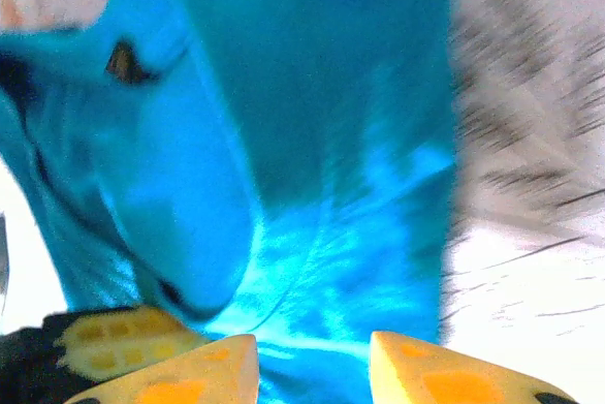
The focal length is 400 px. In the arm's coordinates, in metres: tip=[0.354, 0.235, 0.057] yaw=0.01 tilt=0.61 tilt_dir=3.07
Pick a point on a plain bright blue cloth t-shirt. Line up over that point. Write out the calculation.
Plain bright blue cloth t-shirt: pixel (332, 225)
Where the gripper would land: (379, 282)
Error right in the image ≈ -0.013 m
Error up in the image ≈ 0.017 m
Image right, in the arm's axes = (cos(yaw), sin(yaw)) = (cos(0.01), sin(0.01)) = (1.000, 0.010)
Image up, in the arm's axes = (-sin(yaw), cos(yaw)) = (-0.010, 1.000)
Move = error right * image right + error up * image up = -0.013 * (1.000, 0.010) + 0.017 * (-0.010, 1.000) = (-0.013, 0.017) m
Goal = tip + move = (0.354, 0.235) + (-0.013, 0.017) = (0.341, 0.252) m
Distance to move = sqrt((-0.013)^2 + 0.017^2) = 0.021 m
Lined up before the move (within 0.02 m)? 0.021 >= 0.02, so no
